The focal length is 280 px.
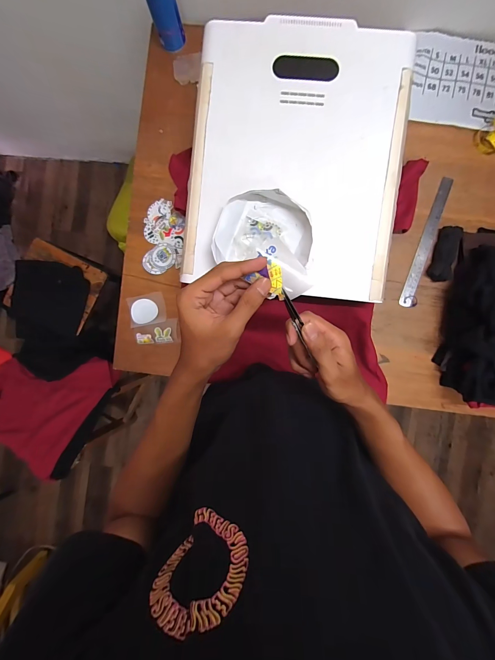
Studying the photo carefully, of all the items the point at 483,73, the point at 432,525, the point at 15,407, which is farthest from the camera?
the point at 15,407

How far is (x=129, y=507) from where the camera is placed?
0.336 metres

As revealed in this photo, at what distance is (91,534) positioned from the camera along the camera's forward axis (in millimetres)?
278

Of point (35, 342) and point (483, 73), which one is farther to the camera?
point (35, 342)

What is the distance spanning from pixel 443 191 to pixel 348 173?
1.060ft

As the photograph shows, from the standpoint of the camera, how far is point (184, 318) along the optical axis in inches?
11.53

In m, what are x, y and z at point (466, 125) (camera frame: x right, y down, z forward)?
(0.527, -0.492, 0.677)

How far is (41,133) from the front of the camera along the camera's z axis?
1502 mm

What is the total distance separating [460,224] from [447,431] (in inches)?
49.41

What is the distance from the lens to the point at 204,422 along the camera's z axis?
1.404 ft

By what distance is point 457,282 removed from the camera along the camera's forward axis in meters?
0.661

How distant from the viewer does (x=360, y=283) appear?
54.4 centimetres

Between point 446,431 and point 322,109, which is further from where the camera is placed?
point 446,431

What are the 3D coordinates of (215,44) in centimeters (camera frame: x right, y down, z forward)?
(-6.0, -54.7, 53.8)

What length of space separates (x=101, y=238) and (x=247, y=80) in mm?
1377

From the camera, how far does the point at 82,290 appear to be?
3.443 ft

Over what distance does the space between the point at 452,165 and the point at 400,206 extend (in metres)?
0.169

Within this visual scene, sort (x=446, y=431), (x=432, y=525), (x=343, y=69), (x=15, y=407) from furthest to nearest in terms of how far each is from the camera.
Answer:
(x=446, y=431) > (x=15, y=407) > (x=343, y=69) > (x=432, y=525)

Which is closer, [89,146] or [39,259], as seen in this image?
[39,259]

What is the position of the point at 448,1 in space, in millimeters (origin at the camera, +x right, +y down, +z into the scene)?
(482, -789, 676)

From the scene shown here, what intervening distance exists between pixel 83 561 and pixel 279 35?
0.843 metres

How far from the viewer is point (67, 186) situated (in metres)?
1.610

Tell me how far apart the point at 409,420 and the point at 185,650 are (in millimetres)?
1507
